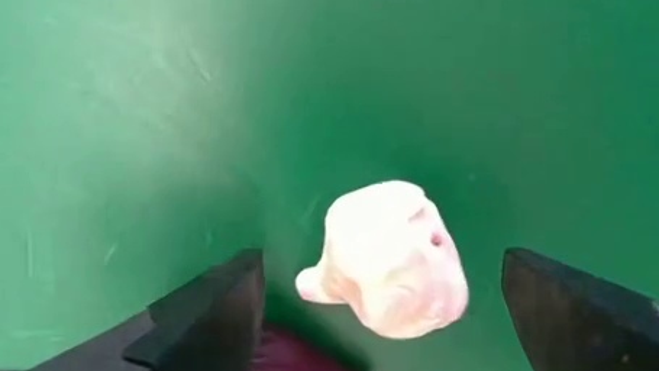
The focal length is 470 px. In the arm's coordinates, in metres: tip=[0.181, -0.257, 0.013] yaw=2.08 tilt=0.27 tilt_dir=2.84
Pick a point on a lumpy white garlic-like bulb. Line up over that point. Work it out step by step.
Lumpy white garlic-like bulb: at (388, 258)
Where the gripper would land: (383, 276)
Error right in the picture ≈ -0.002 m
Error up in the picture ≈ 0.007 m
Picture right, in the arm's axes = (cos(yaw), sin(yaw)) = (cos(2.08), sin(2.08)) = (-0.487, 0.873)
Picture up, in the arm's axes = (-sin(yaw), cos(yaw)) = (-0.873, -0.487)
Move = error right · picture right + error up · picture up = -0.002 · (-0.487, 0.873) + 0.007 · (-0.873, -0.487) = (-0.005, -0.005) m
Goal = tip + move = (0.181, -0.257) + (-0.005, -0.005) = (0.176, -0.262) m
Length of the move = √((-0.005)² + (-0.005)²) = 0.007 m
Lined up before the move (within 0.02 m)? 0.007 < 0.02, so yes
